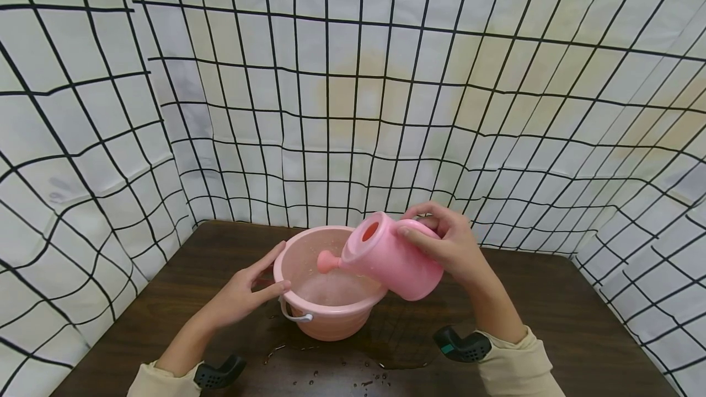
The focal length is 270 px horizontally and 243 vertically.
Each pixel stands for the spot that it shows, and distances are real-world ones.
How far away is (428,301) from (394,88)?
473 millimetres

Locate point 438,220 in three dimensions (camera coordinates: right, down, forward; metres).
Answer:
(0.094, 0.033, 0.348)

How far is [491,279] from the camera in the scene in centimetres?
30.6

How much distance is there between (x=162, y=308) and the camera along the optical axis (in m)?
0.489

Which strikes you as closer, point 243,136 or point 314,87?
point 314,87

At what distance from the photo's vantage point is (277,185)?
63.2 cm

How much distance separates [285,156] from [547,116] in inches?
20.78

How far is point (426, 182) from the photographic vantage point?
2.047 ft

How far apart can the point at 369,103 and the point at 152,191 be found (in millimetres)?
439

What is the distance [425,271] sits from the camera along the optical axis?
357 millimetres

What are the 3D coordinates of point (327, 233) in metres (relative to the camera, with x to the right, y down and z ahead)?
(-0.072, 0.076, 0.516)

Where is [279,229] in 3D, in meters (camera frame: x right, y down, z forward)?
(-0.226, 0.092, 0.702)

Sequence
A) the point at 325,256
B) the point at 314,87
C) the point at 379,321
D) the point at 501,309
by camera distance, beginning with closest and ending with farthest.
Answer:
the point at 501,309 → the point at 325,256 → the point at 314,87 → the point at 379,321

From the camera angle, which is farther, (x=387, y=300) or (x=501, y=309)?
(x=387, y=300)

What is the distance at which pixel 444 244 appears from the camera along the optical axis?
1.019 ft

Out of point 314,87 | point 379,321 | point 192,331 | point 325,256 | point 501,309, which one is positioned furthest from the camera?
point 379,321

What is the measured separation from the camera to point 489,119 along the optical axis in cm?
50.3

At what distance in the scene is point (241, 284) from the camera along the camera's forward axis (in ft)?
1.234

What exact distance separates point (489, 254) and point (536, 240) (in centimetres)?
12.5

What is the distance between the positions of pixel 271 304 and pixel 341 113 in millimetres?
433

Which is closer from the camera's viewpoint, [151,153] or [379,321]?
[151,153]

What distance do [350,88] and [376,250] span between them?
33.4cm

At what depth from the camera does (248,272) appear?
0.392 metres
